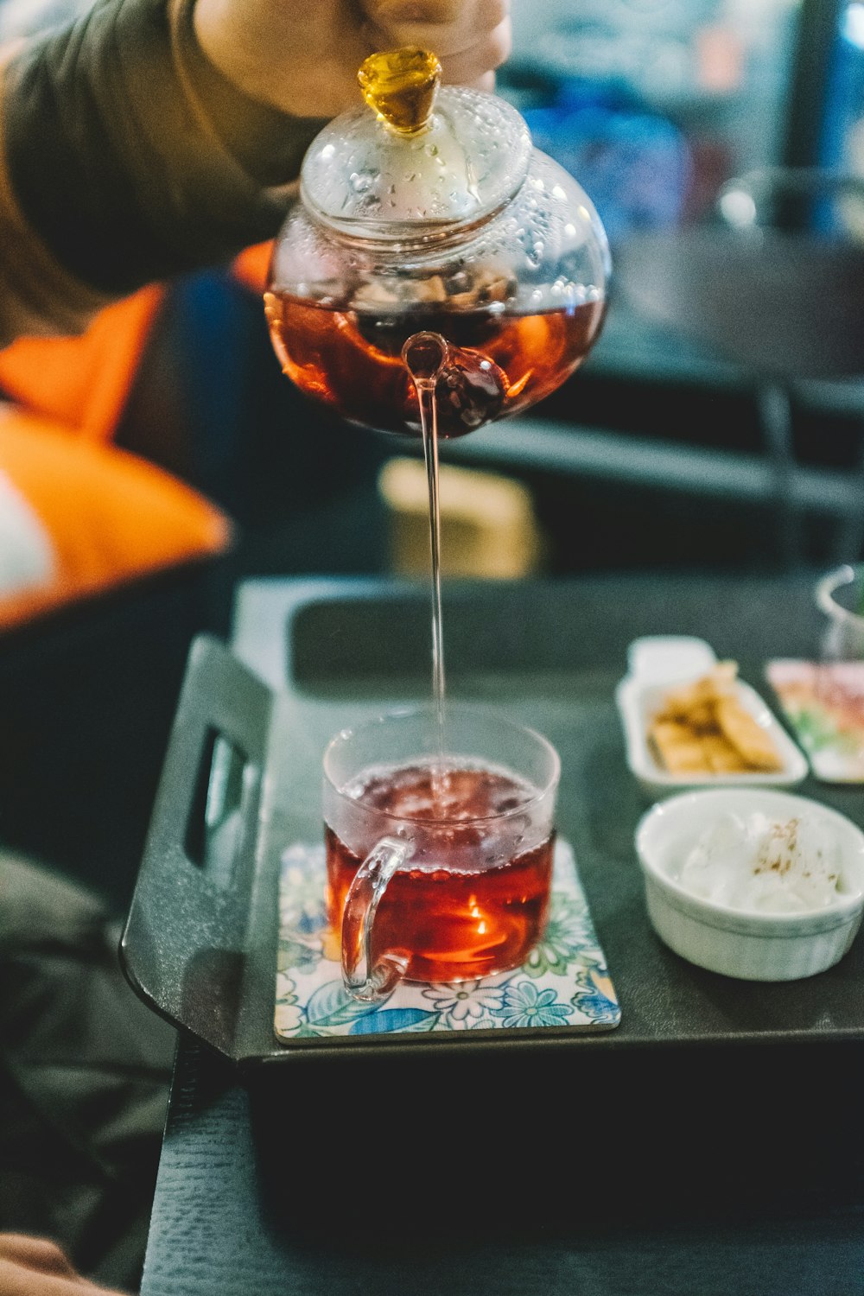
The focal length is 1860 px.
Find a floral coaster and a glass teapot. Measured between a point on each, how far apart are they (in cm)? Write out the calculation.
Floral coaster: at (436, 1007), depth ≈ 57.4 cm
Glass teapot: at (431, 256), depth ≈ 55.4 cm
Difference in the image plane ≈ 22.7 cm
Depth difference = 57.4 − 55.4 = 2.0 cm
Total distance = √(difference in the image plane² + depth difference²) = √(22.7² + 2.0²) = 22.8 cm
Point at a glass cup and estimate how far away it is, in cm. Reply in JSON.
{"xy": [438, 845], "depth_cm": 57.3}
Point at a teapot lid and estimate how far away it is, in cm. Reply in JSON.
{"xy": [415, 155], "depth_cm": 55.6}
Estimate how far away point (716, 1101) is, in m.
0.57
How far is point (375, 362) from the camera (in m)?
0.57
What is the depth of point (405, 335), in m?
0.56
